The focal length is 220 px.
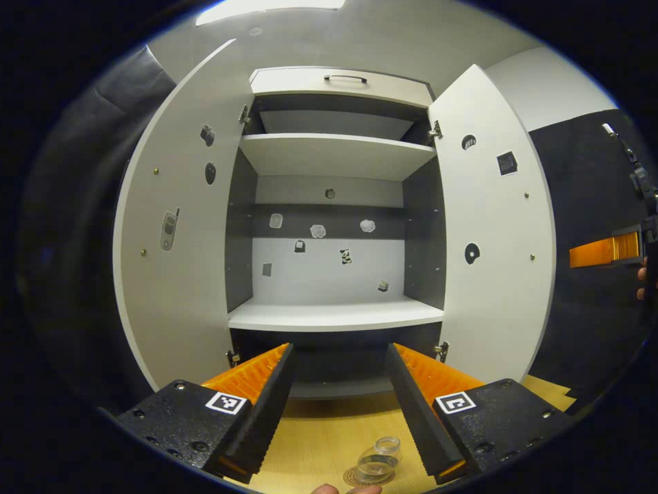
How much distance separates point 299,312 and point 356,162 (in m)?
0.47

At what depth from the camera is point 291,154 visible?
1.706ft

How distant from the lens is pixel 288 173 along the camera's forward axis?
662 mm

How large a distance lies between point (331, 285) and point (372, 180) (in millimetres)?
416

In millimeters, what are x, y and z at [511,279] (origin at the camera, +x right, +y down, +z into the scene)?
(266, 53, 235)

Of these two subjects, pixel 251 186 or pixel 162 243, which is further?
pixel 251 186

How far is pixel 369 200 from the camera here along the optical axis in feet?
2.27

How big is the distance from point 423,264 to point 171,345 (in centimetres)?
59.2

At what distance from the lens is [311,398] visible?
374mm

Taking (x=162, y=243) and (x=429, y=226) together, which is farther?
(x=429, y=226)

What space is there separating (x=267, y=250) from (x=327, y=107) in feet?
1.68

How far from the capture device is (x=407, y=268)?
66.5cm

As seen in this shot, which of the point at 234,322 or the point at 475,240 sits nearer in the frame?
the point at 475,240

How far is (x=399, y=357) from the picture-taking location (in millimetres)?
116

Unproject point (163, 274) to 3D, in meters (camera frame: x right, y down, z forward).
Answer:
(-0.187, 0.034, 0.194)

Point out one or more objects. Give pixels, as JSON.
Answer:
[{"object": "pale patterned coaster", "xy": [351, 477]}, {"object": "bottle", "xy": [380, 458]}, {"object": "wooden table", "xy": [322, 439]}]

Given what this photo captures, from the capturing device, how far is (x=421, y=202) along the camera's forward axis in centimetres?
56.8

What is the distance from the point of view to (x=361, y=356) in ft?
1.91
